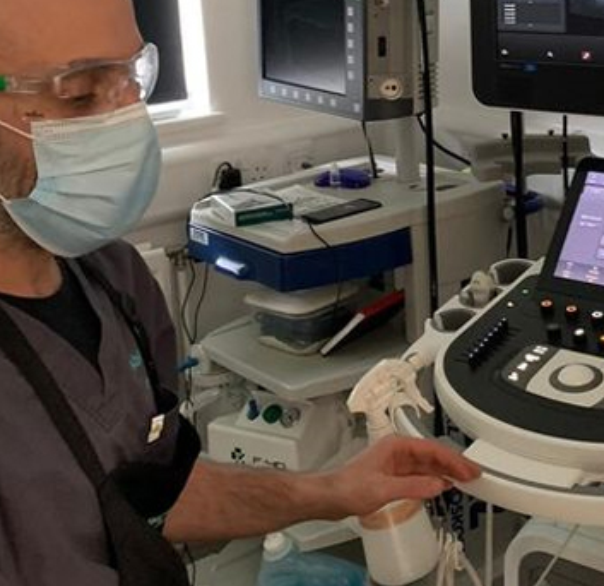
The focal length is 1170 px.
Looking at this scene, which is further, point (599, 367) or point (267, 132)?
point (267, 132)

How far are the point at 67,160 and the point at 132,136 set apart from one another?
9cm

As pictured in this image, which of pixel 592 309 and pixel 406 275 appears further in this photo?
pixel 406 275

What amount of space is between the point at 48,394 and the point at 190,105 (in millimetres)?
1682

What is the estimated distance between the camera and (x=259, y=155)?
8.89ft

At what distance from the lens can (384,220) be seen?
2089 millimetres

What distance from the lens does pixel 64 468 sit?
1.17m

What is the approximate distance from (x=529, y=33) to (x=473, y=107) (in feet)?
3.23

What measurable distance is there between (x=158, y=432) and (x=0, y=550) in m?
0.29

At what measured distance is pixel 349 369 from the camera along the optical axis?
212 cm

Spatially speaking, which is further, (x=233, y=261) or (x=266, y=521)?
(x=233, y=261)

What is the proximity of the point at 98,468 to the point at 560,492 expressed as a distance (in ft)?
1.61

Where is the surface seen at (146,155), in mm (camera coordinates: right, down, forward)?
(-175, -155, 1343)

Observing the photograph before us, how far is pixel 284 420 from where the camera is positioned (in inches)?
86.3

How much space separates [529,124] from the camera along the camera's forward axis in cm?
244

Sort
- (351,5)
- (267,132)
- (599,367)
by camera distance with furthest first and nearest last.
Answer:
1. (267,132)
2. (351,5)
3. (599,367)

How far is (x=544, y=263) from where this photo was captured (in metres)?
1.59

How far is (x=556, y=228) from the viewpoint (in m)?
1.59

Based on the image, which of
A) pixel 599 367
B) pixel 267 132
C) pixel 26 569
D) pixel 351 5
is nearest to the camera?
pixel 26 569

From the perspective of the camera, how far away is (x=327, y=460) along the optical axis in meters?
2.20

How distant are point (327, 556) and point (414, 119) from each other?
0.86 m

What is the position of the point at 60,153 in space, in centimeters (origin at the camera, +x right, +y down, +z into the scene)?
(-26, -15, 127)

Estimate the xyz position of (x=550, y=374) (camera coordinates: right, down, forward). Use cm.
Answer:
(30, 10, 141)
